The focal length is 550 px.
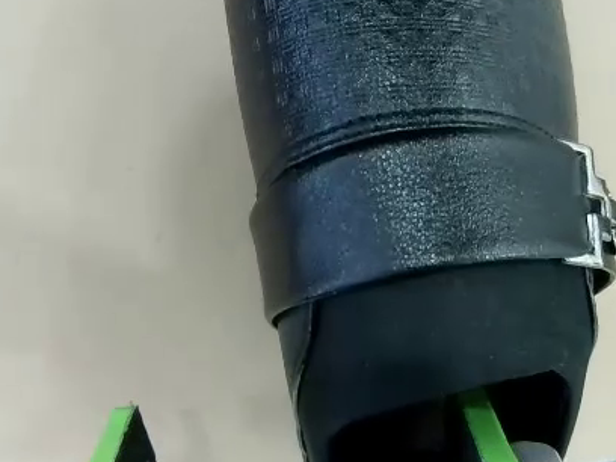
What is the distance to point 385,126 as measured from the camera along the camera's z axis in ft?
0.291

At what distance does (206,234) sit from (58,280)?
58mm

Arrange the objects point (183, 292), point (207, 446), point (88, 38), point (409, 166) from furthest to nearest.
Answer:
point (207, 446) > point (183, 292) > point (88, 38) > point (409, 166)

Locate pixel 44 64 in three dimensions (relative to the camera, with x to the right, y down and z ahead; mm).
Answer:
(-79, -51, 148)

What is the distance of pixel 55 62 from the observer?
0.149m

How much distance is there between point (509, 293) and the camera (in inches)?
3.55

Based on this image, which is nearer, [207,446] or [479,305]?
[479,305]

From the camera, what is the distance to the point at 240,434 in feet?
0.711

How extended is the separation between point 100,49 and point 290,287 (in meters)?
0.100

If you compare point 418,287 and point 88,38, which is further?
point 88,38

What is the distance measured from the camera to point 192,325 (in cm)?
19.2

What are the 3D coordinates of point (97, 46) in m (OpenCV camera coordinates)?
(-0.062, -0.055, 0.148)

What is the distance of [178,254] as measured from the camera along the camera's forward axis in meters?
0.179

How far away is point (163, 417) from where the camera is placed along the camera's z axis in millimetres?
210

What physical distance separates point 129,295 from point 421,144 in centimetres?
13.2

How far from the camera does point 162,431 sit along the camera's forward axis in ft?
0.703

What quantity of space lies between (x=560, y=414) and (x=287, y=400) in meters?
0.120

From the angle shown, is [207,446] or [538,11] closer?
[538,11]

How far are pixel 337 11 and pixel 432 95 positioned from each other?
22 millimetres

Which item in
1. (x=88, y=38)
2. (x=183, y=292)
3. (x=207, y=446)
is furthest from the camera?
(x=207, y=446)

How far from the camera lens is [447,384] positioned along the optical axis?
91 mm

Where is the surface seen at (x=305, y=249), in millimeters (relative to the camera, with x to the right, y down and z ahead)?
(0, 3, 95)
